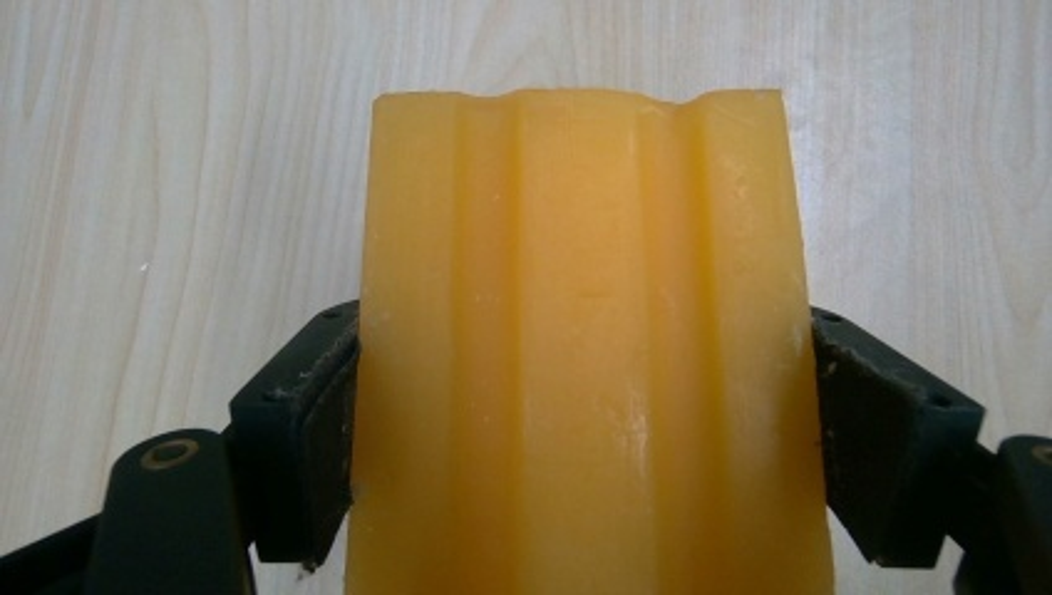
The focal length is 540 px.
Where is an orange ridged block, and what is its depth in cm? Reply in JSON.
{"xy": [589, 452], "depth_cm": 7.5}
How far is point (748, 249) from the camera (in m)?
0.080
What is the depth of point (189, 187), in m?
0.195
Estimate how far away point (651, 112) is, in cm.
8.3
